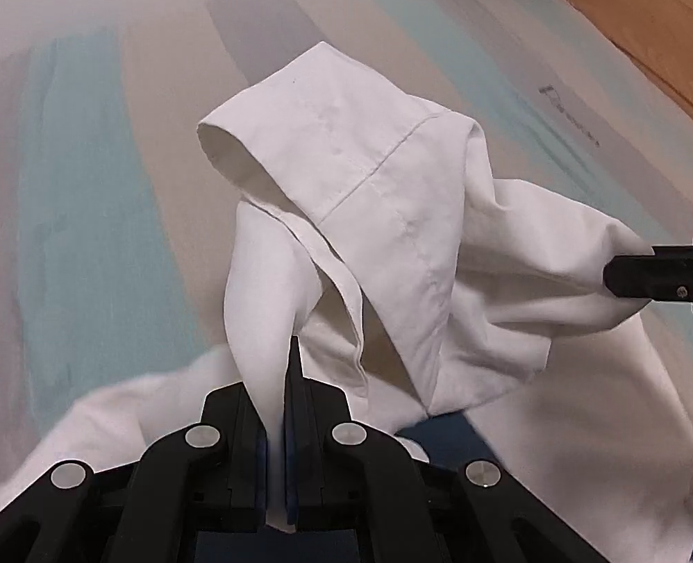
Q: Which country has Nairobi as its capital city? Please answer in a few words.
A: Kenya
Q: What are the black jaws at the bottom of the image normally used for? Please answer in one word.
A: Gripping
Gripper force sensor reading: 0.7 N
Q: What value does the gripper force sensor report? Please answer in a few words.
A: 0.7 N
Q: The large white shirt at (387, 213) from the striped mattress at (54, 241), distance?
A: 32.4 centimeters.
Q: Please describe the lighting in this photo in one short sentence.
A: The scene is evenly lit, with only soft shadows.
Q: camera to the large white shirt at (387, 213) distance pls
A: 13.5 centimeters.
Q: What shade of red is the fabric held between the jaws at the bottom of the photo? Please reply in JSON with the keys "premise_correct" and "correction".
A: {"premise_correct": false, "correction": "The fabric held between the jaws is white, not red."}
Q: The striped mattress at (54, 241) nearer to the lens than the surface at (416, 272)? Write 1 for yes and 0 for no.
A: 0
